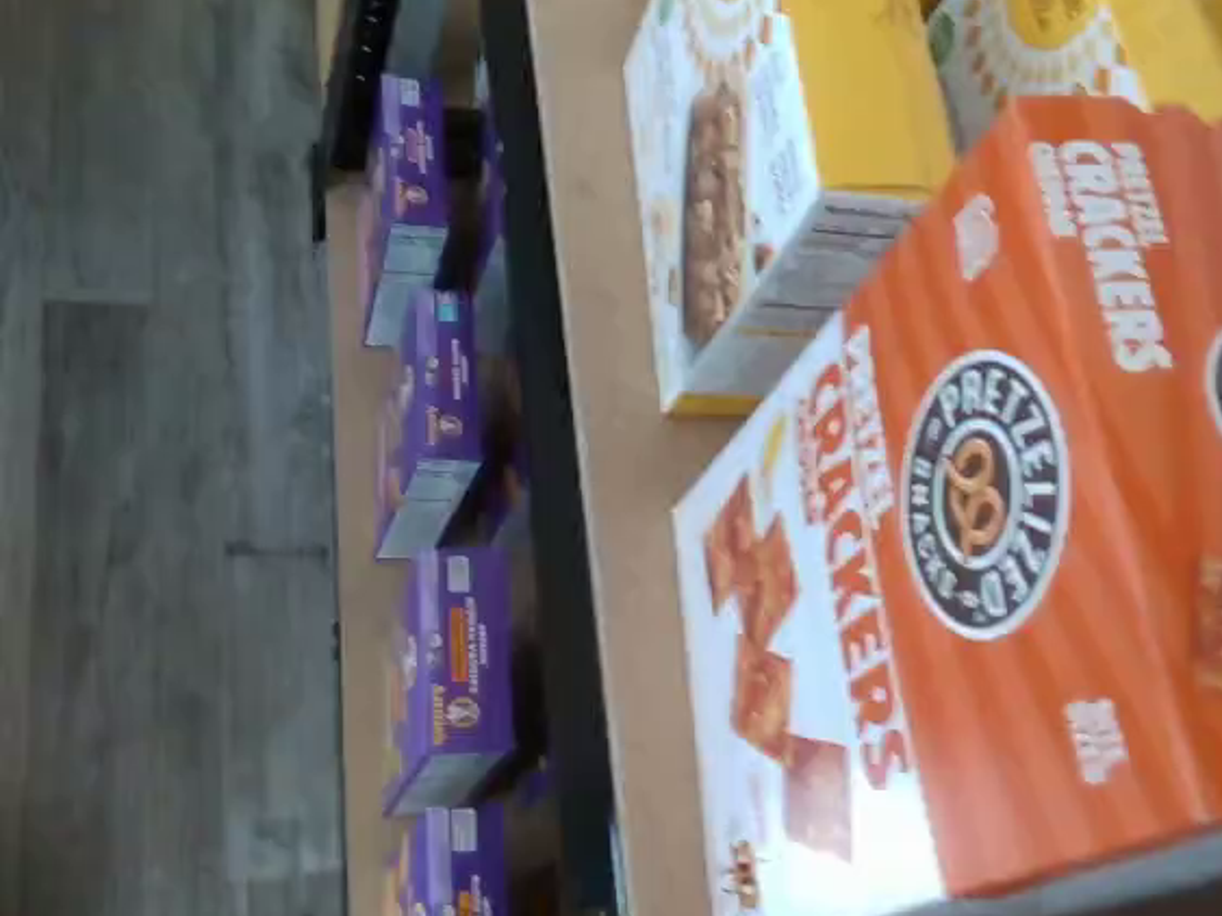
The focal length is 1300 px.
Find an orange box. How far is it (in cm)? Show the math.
Location: (1068, 474)
Endpoints: (996, 123), (1069, 869)
Span in the image = sqrt((1069 - 996)^2 + (869 - 123)^2) = 750 px
Actual span ≈ 14.0 cm
Distance from the camera = focal length * actual span / span in the image = 1300 * 14.0 / 750 = 24.3 cm
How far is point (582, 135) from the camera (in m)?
0.489
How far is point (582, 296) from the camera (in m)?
0.456
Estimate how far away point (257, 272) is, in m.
1.225
